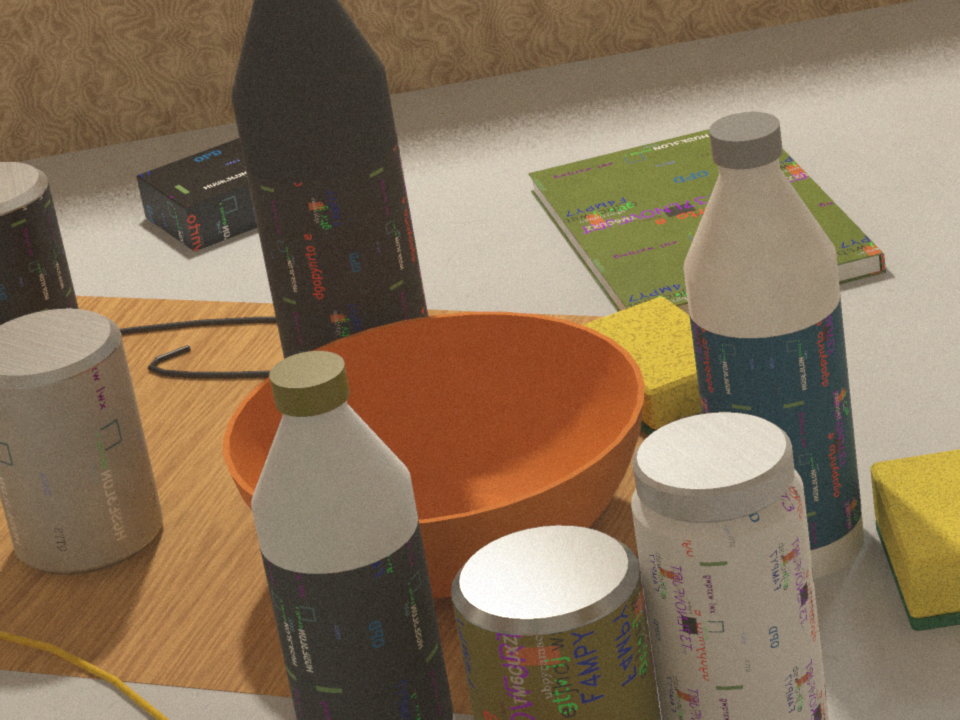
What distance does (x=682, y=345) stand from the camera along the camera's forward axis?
143.8cm

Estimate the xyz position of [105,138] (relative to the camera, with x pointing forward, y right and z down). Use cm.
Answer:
(185.3, -24.1, -14.2)

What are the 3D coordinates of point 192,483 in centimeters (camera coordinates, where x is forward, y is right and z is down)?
(144.7, -14.4, 6.2)

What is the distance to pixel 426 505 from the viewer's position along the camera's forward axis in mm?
1386

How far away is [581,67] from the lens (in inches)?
73.02

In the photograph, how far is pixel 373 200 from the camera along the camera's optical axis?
4.579 ft

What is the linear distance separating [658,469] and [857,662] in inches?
7.24

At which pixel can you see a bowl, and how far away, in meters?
(479, 424), 1.408 meters

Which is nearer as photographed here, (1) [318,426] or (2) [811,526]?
(1) [318,426]

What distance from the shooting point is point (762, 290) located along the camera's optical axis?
1221 millimetres

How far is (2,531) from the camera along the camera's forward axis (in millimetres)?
1433

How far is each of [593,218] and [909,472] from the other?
15.00 inches

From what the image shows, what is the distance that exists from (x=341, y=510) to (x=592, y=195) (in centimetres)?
55.3

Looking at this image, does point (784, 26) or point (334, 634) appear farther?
point (784, 26)

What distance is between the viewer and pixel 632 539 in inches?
52.72

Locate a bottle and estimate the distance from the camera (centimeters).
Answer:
(776,326), 122.8 centimeters

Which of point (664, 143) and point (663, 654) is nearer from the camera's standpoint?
point (663, 654)

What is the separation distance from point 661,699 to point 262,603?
0.853 feet

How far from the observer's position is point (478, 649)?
1108mm
